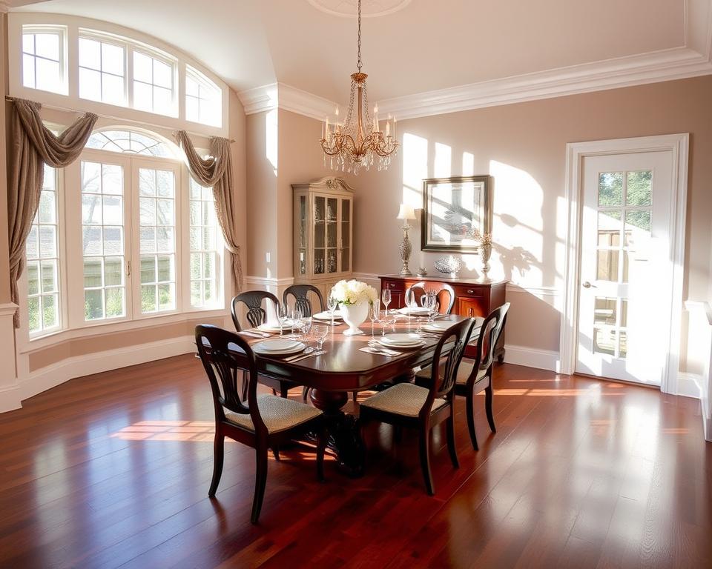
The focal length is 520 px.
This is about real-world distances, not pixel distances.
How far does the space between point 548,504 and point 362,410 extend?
1.15m

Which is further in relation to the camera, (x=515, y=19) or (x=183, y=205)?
(x=183, y=205)

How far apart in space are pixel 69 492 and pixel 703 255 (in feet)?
17.2

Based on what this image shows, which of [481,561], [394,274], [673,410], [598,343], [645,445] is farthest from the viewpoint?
[394,274]

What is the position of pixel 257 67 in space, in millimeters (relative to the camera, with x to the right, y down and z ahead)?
(-1077, -2385, 5727)

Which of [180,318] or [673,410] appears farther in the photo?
[180,318]

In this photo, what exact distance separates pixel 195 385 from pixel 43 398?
126 centimetres

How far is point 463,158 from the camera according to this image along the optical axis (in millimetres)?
6020

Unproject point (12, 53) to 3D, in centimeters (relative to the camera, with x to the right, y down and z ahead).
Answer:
(-290, -195, 441)

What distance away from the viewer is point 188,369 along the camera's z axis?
216 inches

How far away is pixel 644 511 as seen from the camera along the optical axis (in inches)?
110

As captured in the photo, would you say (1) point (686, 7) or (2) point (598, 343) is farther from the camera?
(2) point (598, 343)

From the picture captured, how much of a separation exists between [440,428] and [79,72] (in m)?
4.61

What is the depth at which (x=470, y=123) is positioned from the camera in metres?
5.95

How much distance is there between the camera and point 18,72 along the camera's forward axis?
4.45m

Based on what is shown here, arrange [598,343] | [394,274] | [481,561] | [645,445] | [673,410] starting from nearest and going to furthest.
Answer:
[481,561] < [645,445] < [673,410] < [598,343] < [394,274]

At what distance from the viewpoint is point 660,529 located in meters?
2.62

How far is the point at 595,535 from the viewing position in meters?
2.56

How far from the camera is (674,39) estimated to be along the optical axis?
452cm

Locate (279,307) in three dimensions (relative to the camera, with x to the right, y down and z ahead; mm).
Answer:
(-527, 162, 3625)

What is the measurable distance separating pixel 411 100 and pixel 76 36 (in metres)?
3.56

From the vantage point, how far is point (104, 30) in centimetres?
511

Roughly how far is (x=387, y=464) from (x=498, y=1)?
3970 mm
